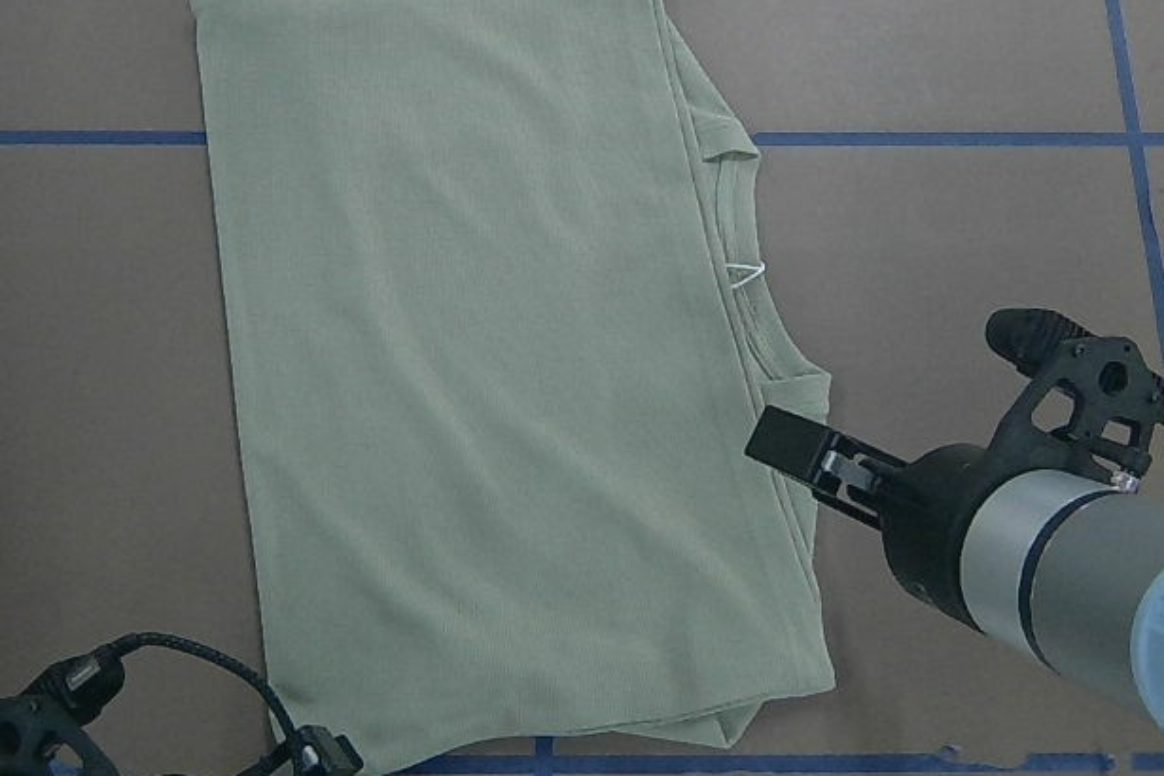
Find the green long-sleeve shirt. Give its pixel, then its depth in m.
(508, 356), 0.832 m
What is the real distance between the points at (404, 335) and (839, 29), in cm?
37.5
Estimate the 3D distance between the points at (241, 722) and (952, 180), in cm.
56.7
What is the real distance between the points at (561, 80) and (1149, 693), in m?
0.581
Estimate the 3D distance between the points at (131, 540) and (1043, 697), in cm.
54.9
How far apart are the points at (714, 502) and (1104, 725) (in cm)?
25.7
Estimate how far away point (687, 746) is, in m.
0.761
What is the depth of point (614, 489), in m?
0.799
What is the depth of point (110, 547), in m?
0.798
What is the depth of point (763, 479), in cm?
81.5
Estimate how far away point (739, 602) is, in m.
0.776
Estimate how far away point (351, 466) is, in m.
0.808
